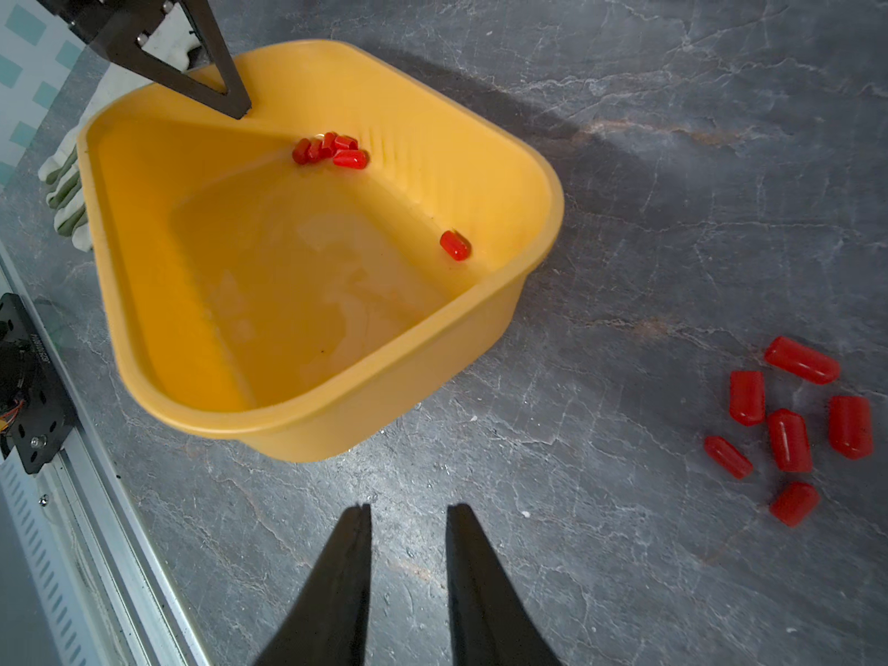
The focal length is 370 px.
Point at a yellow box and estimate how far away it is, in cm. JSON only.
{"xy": [294, 311], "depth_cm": 22.2}
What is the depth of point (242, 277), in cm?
23.8
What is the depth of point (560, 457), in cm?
19.9
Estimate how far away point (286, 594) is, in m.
0.244
